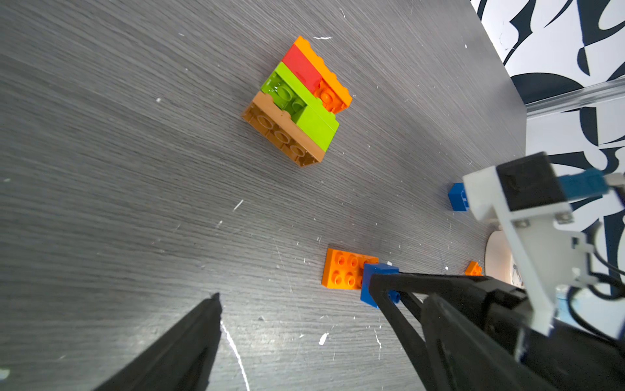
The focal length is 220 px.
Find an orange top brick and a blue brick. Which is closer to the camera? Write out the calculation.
Orange top brick: pixel (335, 95), depth ≈ 19.1 cm
Blue brick: pixel (456, 194), depth ≈ 33.9 cm
Depths: 19.1 < 33.9
Answer: orange top brick
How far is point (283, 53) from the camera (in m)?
0.193
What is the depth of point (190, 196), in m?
0.147
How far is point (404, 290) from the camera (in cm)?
15.6
